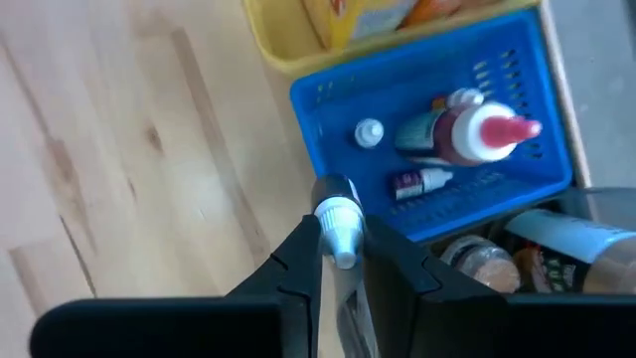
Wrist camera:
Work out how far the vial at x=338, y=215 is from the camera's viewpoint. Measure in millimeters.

101

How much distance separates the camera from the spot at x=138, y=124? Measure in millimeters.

233

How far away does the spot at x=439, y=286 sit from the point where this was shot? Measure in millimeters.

61

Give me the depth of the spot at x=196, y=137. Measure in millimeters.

237

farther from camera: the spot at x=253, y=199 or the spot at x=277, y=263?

spot at x=253, y=199

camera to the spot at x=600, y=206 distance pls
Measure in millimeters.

192

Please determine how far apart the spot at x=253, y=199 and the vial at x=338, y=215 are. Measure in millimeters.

152

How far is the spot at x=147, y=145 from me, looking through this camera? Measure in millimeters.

235

